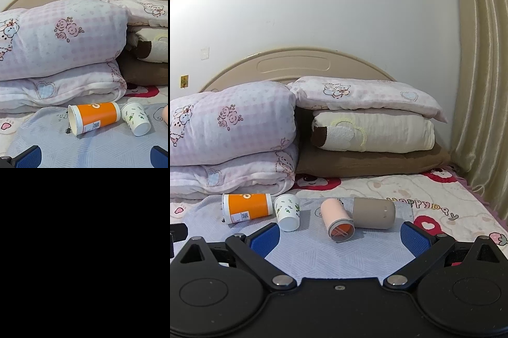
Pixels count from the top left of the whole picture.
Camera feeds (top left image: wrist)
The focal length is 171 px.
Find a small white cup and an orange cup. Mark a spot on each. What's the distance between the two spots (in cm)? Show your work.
Small white cup: pixel (136, 118), depth ≈ 44.7 cm
Orange cup: pixel (94, 118), depth ≈ 45.2 cm
Difference across the image ≈ 11.1 cm
Depth difference = 45.2 - 44.7 = 0.5 cm
Straight-line distance = √(difference across the image² + depth difference²) = √(11.1² + 0.5²) = 11.1 cm
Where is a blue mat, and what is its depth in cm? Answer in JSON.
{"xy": [92, 160], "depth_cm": 40.2}
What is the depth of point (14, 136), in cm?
48.6
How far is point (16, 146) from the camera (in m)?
0.438
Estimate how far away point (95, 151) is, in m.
0.427
